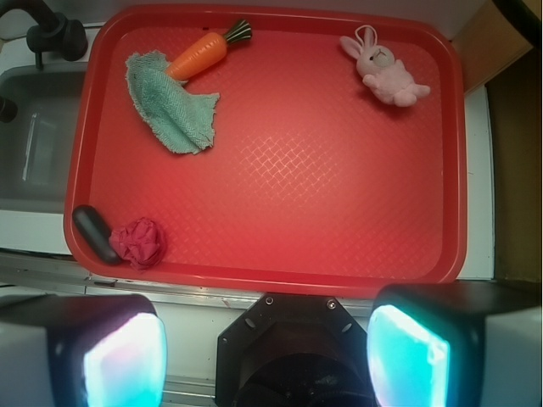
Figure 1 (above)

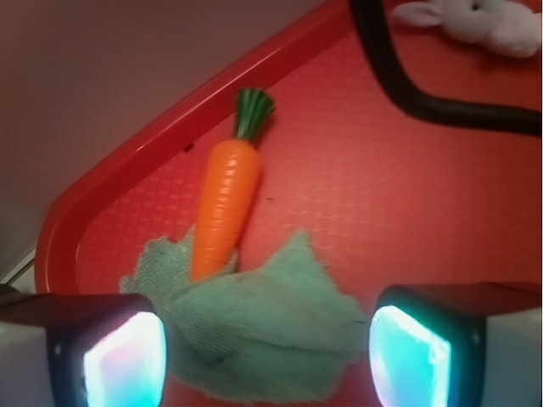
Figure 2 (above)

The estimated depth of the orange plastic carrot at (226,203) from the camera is 14.0 cm.
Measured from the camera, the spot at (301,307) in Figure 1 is 26.1 cm away.
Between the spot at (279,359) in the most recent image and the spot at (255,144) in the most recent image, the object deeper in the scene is the spot at (255,144) in the most recent image.
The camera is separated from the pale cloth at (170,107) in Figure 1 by 27.6 cm.
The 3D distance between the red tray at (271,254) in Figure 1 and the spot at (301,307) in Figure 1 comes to 5.8 cm.
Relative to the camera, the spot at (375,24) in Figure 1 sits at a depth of 29.2 cm.
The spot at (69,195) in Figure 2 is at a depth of 16.9 cm.
